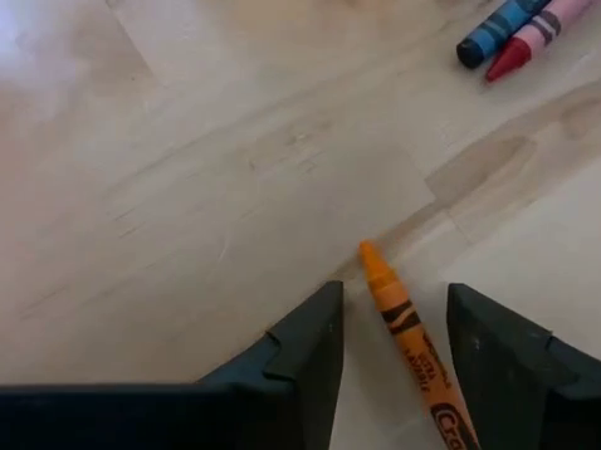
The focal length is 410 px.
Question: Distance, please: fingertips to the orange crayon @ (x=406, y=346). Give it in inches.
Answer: Roughly 0.5 inches.

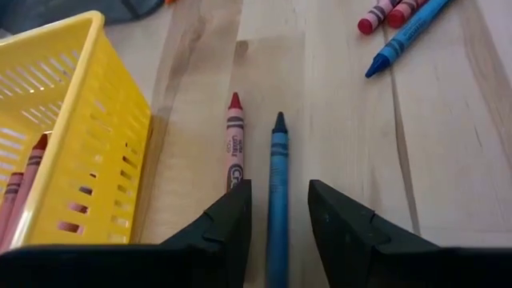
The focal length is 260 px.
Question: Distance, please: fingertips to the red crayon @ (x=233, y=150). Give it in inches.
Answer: Roughly 1.2 inches.

